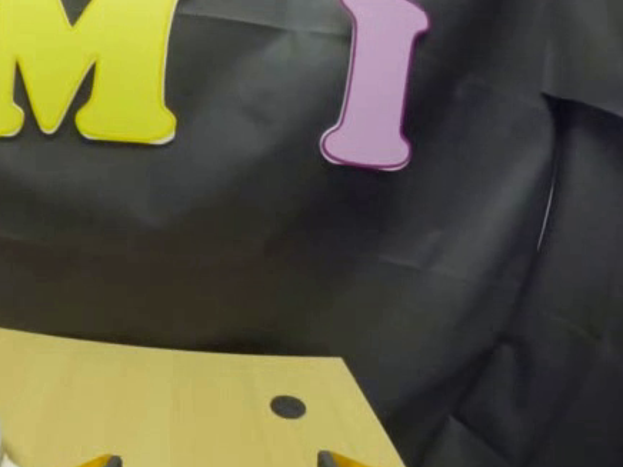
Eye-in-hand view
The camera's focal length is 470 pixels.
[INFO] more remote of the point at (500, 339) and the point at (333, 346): the point at (500, 339)
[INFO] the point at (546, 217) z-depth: 90.6 cm
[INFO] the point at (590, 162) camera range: 82.5 cm
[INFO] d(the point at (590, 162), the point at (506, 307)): 39.0 cm
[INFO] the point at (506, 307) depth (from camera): 93.7 cm
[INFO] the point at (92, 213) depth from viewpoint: 65.8 cm
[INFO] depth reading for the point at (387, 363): 88.6 cm
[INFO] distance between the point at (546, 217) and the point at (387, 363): 47.7 cm
